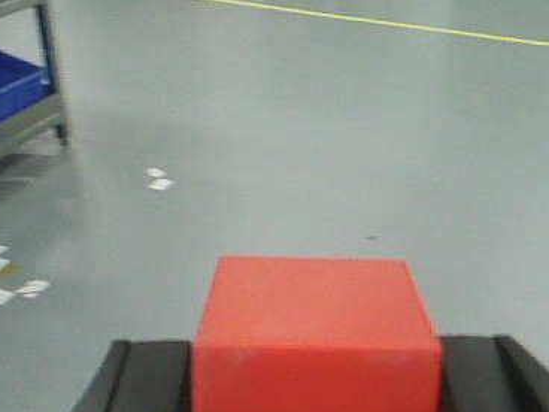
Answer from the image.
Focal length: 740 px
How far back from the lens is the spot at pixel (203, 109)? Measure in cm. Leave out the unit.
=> 264.4
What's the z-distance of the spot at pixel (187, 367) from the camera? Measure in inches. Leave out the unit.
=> 4.2
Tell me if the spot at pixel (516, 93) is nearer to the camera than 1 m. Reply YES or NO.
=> NO
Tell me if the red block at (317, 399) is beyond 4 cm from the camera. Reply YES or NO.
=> YES
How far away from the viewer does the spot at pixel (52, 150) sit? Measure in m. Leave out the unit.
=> 2.373
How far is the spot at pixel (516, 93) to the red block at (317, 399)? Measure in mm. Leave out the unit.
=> 2832
